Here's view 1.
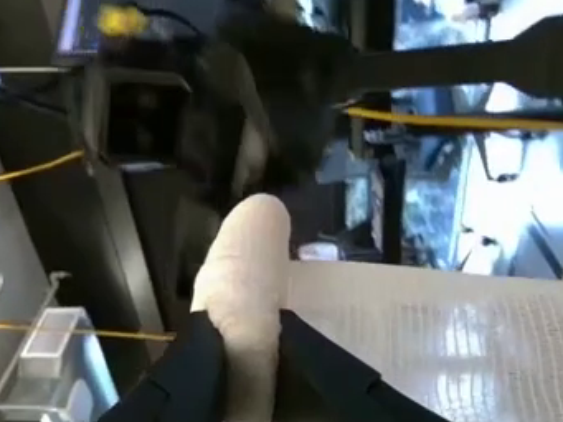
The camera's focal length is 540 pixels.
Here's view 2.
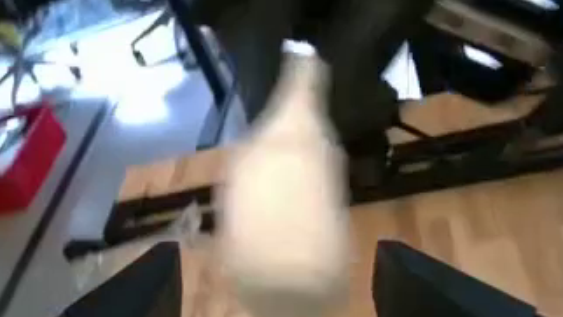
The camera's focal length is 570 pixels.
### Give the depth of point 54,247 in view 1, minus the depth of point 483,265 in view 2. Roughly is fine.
11 feet

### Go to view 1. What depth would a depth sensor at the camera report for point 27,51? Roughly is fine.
10 feet

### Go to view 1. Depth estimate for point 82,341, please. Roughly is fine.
12 feet

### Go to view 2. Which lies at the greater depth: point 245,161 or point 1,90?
point 1,90

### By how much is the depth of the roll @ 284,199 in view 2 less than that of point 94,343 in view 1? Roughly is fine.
12 feet

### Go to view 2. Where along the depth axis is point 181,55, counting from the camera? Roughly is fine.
10 feet

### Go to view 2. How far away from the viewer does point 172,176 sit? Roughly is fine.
3 feet

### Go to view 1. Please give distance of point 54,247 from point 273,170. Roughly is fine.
13 feet

